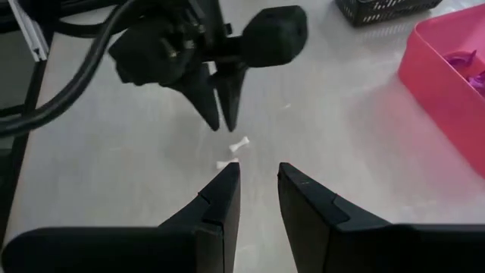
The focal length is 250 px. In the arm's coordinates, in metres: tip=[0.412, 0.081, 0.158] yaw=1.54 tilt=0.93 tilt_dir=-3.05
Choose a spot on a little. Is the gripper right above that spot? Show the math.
Little: at (239, 144)
Spot straight below the gripper: (277, 239)
Error right in the picture ≈ -0.036 m
Error up in the picture ≈ 0.105 m
Picture right, in the arm's axes = (cos(yaw), sin(yaw)) = (cos(1.54), sin(1.54)) = (0.031, 1.000)
Picture up, in the arm's axes = (-sin(yaw), cos(yaw)) = (-1.000, 0.031)
Move = error right * picture right + error up * picture up = -0.036 * (0.031, 1.000) + 0.105 * (-1.000, 0.031) = (-0.106, -0.033) m
Goal = tip + move = (0.412, 0.081) + (-0.106, -0.033) = (0.306, 0.048) m
Distance to move = sqrt((-0.106)^2 + (-0.033)^2) = 0.111 m
Lined up (within 0.02 m)? 0.111 >= 0.02, so no
